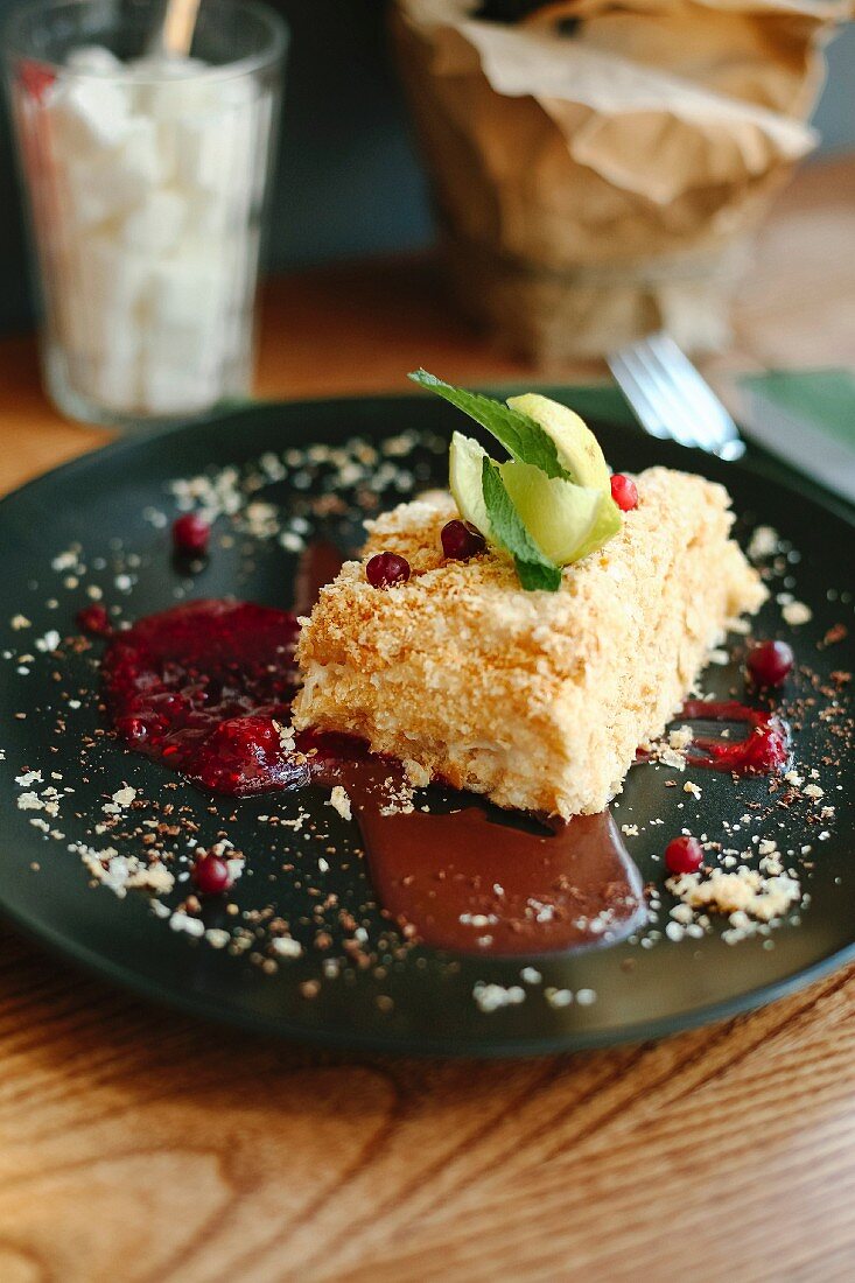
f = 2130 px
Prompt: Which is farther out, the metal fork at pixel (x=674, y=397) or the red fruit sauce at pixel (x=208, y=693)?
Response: The metal fork.

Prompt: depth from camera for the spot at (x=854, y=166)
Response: 0.944 m.

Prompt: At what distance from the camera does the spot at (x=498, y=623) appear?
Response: 0.508 m.

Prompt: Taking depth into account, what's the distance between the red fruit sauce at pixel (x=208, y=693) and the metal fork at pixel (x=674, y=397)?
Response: 0.220 m.

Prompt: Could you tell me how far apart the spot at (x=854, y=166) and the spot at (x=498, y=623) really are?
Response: 0.512 m.

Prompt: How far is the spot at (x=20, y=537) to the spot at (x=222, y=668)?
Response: 0.077 m.

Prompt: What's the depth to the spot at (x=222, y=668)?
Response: 0.550 m.

